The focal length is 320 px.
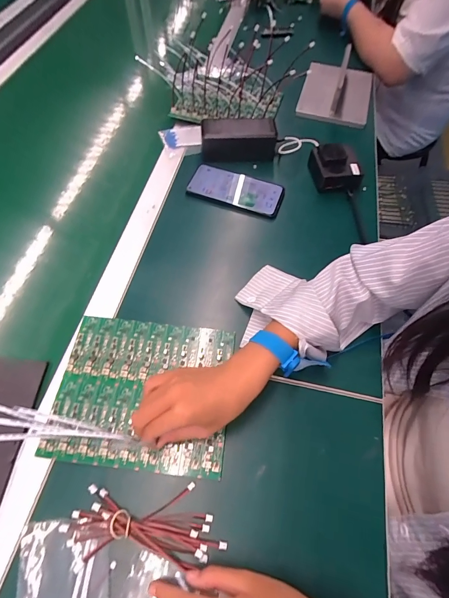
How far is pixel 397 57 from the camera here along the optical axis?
647mm

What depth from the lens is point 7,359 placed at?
1.285 ft

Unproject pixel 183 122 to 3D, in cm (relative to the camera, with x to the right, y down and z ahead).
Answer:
(-7.7, -32.9, 59.9)

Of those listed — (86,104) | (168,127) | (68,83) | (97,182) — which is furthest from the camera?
(86,104)

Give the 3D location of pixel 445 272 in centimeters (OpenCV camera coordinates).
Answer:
(20.2, -2.4, 29.4)

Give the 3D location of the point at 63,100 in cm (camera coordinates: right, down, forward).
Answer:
(-80.5, -99.7, 160.9)

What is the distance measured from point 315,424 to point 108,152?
0.54 m

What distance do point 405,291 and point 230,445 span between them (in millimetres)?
249

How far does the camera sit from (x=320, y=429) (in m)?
0.37

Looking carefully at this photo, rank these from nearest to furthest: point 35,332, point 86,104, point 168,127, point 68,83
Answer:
point 35,332, point 168,127, point 68,83, point 86,104

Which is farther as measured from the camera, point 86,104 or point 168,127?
point 86,104

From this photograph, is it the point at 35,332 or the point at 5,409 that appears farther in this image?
the point at 35,332

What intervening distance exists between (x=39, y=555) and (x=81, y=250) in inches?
14.14

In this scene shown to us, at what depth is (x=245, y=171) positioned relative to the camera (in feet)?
1.80

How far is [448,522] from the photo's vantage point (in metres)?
0.26

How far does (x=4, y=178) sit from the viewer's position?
201.3cm

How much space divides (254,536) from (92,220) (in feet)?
1.51

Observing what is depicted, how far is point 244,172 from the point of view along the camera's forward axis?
0.55 m

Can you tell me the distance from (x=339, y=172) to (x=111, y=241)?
37.5 centimetres

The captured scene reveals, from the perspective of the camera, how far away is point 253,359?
1.119ft

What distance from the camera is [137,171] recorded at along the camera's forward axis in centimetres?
56.4

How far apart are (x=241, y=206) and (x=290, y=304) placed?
0.21 meters
